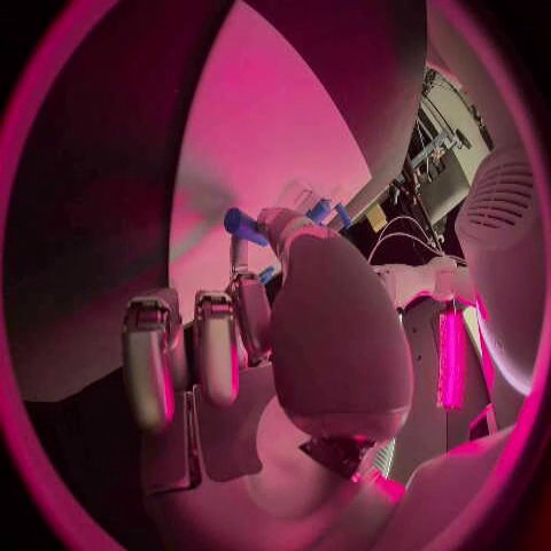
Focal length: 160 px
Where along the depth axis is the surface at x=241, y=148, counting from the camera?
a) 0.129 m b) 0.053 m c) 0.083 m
c
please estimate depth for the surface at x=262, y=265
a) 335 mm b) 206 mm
a
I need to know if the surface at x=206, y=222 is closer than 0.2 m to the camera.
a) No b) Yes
b
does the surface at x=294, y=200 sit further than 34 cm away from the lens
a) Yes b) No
b
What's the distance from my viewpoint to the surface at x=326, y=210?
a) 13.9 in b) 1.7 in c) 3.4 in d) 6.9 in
d
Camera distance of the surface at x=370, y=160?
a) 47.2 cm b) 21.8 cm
b
